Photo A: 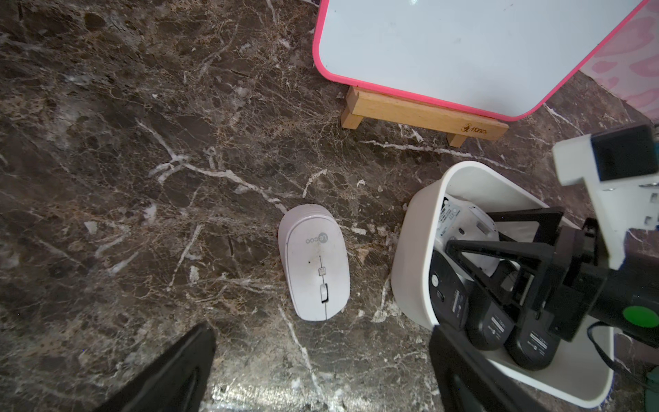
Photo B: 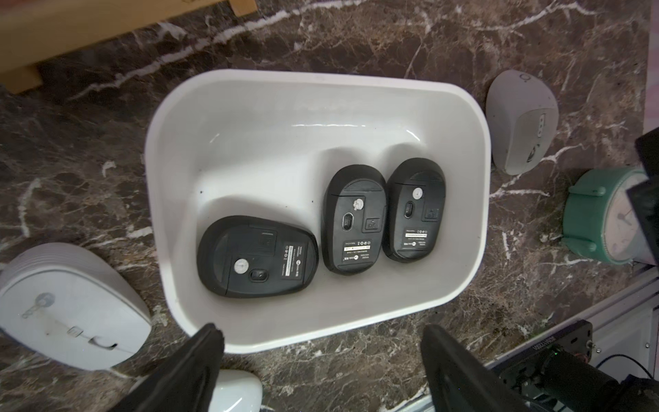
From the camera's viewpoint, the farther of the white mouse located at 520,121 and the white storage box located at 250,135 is the white mouse.
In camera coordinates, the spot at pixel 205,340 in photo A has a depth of 84 mm.
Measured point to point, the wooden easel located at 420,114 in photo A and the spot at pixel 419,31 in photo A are 65 mm apart.
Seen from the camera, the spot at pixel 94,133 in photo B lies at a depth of 167 mm.
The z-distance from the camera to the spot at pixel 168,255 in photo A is 189 mm.
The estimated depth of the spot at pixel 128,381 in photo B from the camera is 194 mm.
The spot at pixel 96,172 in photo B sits 170 mm from the camera.
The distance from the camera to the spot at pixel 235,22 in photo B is 183 mm.
